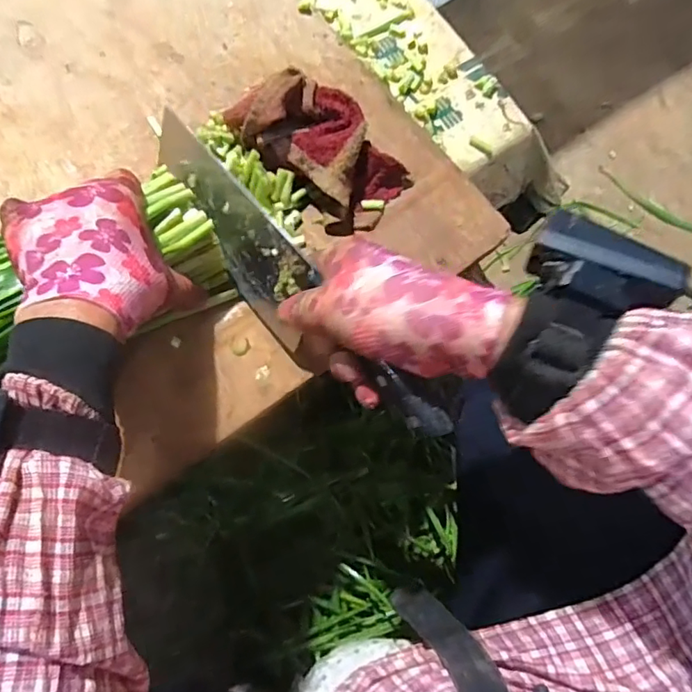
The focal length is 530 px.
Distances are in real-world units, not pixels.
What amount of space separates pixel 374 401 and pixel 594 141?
85.2cm

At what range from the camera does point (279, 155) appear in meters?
0.414

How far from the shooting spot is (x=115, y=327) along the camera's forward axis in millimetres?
262

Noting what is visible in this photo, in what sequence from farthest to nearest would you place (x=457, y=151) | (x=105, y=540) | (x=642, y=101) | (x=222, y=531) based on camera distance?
1. (x=642, y=101)
2. (x=222, y=531)
3. (x=457, y=151)
4. (x=105, y=540)

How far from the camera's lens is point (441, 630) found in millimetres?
411

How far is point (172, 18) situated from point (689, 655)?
2.089ft

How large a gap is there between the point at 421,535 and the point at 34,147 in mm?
585

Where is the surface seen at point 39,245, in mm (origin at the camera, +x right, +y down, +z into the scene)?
(-173, -56, 283)

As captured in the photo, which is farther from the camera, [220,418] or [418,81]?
[418,81]

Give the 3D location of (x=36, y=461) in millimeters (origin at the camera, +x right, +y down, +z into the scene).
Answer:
(-135, 51, 213)

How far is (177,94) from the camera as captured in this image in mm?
453

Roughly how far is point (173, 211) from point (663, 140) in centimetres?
92.0

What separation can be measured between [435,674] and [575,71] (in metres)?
0.994

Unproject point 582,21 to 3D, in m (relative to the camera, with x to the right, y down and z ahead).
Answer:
(0.414, -0.577, 1.055)

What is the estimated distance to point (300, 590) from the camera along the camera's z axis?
60.0 centimetres

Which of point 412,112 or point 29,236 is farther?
point 412,112

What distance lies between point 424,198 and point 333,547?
0.393m

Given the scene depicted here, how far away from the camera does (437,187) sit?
45.5cm

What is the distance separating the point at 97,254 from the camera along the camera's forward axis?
27.5cm

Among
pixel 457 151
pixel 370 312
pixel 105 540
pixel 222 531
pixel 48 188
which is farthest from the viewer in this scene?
pixel 222 531

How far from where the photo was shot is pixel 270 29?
48.2cm

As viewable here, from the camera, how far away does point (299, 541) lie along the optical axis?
1.998 feet

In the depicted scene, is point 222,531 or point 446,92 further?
point 222,531
